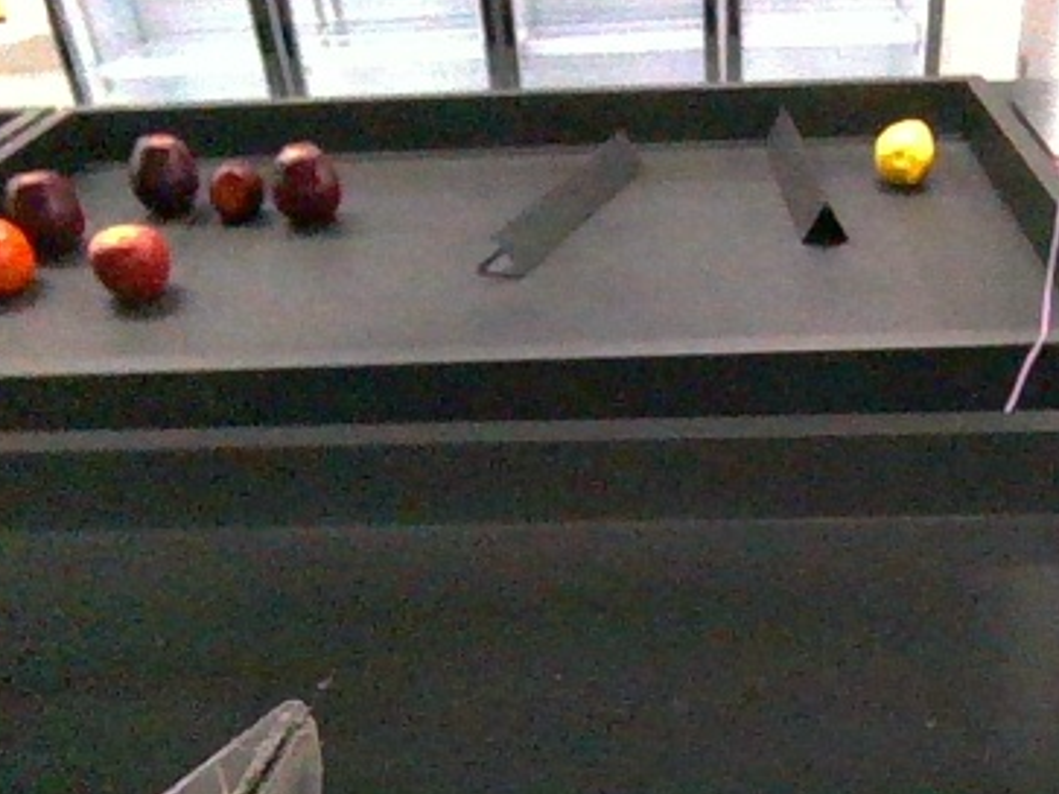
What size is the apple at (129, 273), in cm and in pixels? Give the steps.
Actual size: about 7.4 cm
Opposite edges: (129, 226), (129, 302)
Apparent size = 302 - 226 = 76 px
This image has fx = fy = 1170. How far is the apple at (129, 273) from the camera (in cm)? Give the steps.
Depth = focal length * actual size / apparent size = 1170 * 7.4 / 76 = 113.9 cm
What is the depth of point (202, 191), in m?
1.421
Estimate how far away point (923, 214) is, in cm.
129.5
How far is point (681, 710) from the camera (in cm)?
66.7
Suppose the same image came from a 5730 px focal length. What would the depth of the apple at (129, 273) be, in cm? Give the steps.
Depth = focal length * actual size / apparent size = 5730 * 7.4 / 76 = 557.9 cm
